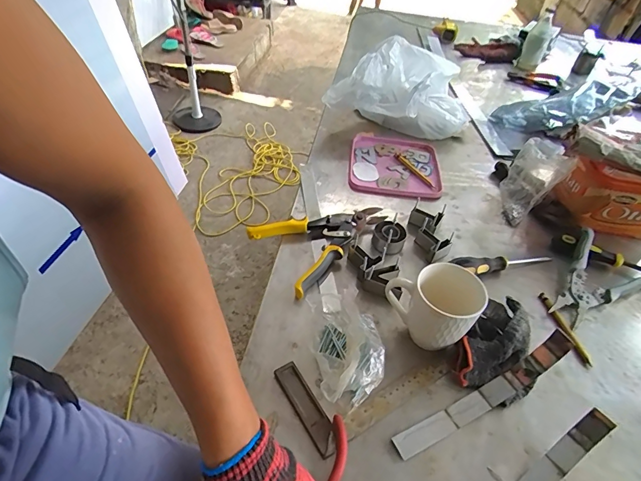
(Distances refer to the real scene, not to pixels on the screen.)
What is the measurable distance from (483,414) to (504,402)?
1.21 inches

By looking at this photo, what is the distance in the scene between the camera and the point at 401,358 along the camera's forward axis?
0.517 meters

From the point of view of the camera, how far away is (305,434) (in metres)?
0.445

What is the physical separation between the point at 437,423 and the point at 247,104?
2434mm

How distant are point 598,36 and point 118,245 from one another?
6.288 feet

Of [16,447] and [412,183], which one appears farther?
[412,183]

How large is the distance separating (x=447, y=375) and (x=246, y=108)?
2373 mm

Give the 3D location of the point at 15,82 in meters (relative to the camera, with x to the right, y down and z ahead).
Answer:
(-0.177, -0.092, 0.225)

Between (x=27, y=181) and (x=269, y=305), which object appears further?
(x=269, y=305)

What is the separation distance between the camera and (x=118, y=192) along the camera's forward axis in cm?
29.4

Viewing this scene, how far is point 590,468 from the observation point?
433mm

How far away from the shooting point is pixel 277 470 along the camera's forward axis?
0.313 meters

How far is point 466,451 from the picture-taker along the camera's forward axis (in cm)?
44.2

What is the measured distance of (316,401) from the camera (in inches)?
18.25

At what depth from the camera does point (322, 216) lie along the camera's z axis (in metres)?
0.710

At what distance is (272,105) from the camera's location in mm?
2555

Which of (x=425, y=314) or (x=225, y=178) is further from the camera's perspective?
(x=225, y=178)

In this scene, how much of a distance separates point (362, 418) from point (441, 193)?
0.485 m

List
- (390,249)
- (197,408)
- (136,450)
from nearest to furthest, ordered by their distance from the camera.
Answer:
(197,408)
(136,450)
(390,249)

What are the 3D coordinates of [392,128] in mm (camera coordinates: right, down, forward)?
(178, -276, 956)

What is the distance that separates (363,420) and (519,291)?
338 millimetres

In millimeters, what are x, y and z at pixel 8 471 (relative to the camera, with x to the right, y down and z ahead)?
(-267, 198, 332)

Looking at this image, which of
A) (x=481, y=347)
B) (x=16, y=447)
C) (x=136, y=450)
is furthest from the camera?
(x=481, y=347)
